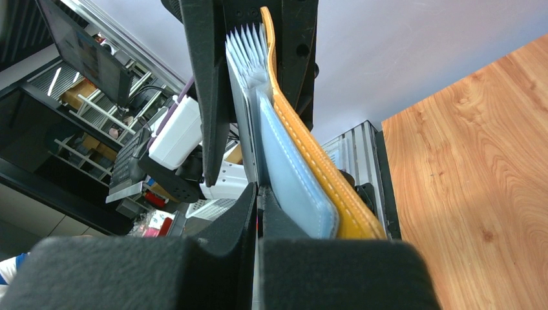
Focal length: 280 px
- Is the camera closer to the surface at (135, 17) than to the surface at (505, 260)? Reply YES or NO.
- NO.
- The surface at (64, 150) and the surface at (446, 113): which one is nearer to the camera?
- The surface at (446, 113).
- Need to know if the surface at (278, 224) is further from the camera than the surface at (452, 128). Reply YES or NO.
- NO.
- Could you work out the distance between the surface at (452, 128) and the surface at (505, 260)?
- About 10 inches.
- What's the depth to the surface at (509, 112)?
- About 18 inches.
- How far is the surface at (278, 224) from the surface at (64, 150)?
- About 200 inches.
